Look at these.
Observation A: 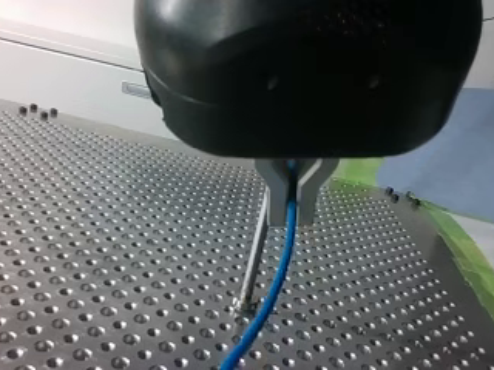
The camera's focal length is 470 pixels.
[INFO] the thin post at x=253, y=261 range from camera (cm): 30.2
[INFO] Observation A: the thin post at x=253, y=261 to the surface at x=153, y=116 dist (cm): 90.0
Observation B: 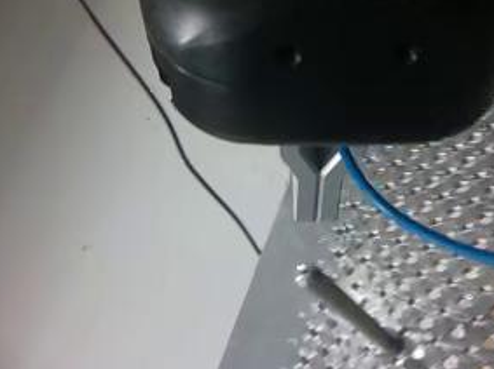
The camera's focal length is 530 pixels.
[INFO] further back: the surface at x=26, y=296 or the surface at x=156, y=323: surface at x=26, y=296
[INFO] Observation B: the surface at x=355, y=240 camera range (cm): 38.3
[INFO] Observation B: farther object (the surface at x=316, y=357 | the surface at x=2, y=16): surface at x=2, y=16
